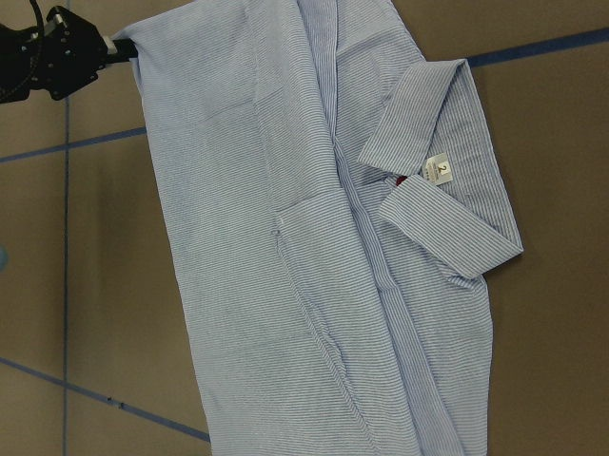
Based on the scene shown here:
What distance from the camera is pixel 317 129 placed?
43.7 centimetres

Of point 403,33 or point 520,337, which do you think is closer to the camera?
point 520,337

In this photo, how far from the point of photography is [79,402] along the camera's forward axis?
69.2cm

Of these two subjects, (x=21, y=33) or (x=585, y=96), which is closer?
(x=585, y=96)

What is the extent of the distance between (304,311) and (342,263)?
66 mm

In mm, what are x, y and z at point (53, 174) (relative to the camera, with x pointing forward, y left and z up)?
(747, 428, 89)

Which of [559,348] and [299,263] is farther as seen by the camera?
[299,263]

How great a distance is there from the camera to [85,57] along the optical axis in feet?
1.533

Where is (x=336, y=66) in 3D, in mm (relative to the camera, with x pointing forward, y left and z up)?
(438, -31, 160)

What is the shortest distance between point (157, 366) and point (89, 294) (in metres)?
0.184

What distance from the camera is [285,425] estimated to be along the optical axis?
452mm

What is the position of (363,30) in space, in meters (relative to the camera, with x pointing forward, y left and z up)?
(0.420, -0.055, 0.187)

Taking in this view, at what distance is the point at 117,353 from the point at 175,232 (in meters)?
0.224

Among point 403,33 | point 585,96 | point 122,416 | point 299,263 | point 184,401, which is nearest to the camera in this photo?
point 585,96

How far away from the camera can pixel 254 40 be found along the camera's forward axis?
1.624 ft

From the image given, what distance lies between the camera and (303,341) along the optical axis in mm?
445

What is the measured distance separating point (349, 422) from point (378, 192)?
0.216 metres

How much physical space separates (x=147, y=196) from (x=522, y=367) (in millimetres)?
491

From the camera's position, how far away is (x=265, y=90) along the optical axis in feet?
1.589

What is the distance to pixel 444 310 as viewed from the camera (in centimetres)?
37.0

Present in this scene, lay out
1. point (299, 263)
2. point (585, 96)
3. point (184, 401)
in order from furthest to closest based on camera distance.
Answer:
point (184, 401)
point (299, 263)
point (585, 96)

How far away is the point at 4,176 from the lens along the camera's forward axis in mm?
853

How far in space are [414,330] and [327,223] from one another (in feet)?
0.413
